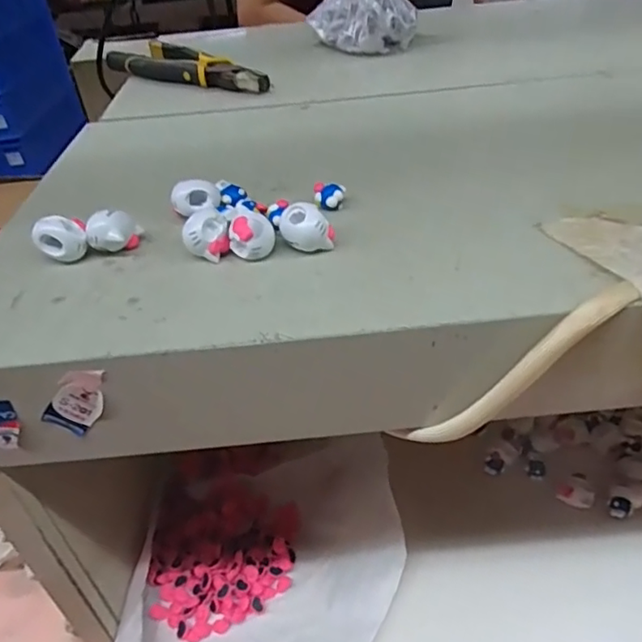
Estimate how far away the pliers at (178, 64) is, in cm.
54.3
